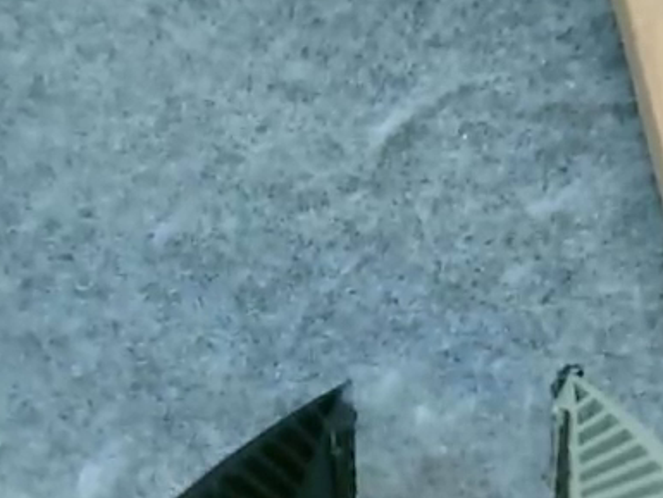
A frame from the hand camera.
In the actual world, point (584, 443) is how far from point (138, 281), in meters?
About 0.079 meters
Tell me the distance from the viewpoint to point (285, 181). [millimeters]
About 130 millimeters
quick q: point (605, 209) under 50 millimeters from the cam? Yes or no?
No
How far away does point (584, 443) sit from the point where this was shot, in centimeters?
About 10.0 centimeters
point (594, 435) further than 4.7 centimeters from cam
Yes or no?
Yes
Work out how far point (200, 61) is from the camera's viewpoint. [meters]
About 0.130 meters
